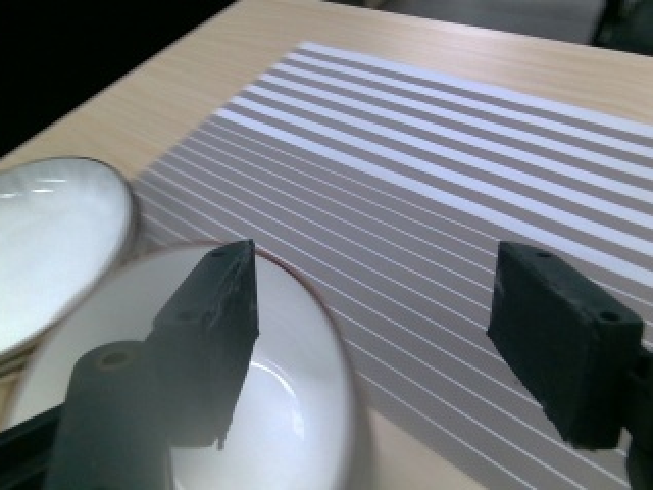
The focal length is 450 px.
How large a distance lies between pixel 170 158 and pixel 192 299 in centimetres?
36.8

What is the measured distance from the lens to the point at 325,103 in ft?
1.400

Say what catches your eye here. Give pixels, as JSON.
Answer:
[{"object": "top bowl", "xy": [294, 409]}]

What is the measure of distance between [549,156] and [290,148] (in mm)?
212

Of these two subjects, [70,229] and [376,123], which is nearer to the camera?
[70,229]

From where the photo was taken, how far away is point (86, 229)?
35.3cm

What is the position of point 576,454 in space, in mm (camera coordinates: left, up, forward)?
(-122, -102, 212)

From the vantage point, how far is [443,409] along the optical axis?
236 mm

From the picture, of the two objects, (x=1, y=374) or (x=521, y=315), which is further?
(x=1, y=374)

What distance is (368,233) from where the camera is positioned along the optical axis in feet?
1.048

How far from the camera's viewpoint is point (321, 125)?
0.405 m

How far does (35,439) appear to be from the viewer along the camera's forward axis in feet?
0.207

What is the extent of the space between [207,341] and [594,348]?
61 mm

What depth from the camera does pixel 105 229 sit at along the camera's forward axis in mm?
346

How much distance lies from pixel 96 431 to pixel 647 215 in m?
0.341

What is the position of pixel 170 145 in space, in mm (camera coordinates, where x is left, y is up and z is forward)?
(148, 94, 424)

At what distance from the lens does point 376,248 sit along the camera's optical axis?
1.018 feet

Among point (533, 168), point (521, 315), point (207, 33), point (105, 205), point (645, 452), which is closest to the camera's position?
point (645, 452)
